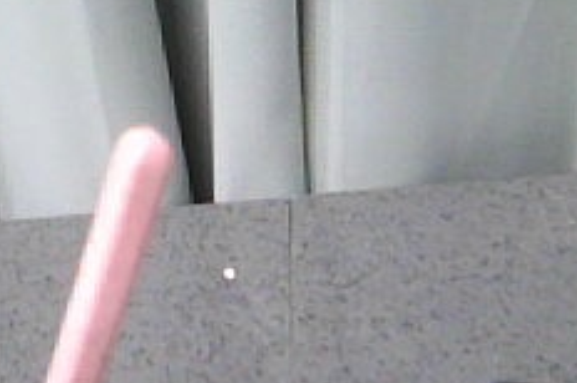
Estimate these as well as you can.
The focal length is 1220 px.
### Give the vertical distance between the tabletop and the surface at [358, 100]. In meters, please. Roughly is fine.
0.04 m

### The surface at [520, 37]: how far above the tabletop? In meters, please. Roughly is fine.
0.05 m

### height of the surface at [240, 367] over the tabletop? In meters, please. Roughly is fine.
0.00 m

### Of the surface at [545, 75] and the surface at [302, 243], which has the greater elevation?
the surface at [545, 75]

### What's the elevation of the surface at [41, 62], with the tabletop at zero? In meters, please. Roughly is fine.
0.07 m

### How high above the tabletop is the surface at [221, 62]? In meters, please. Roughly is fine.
0.06 m

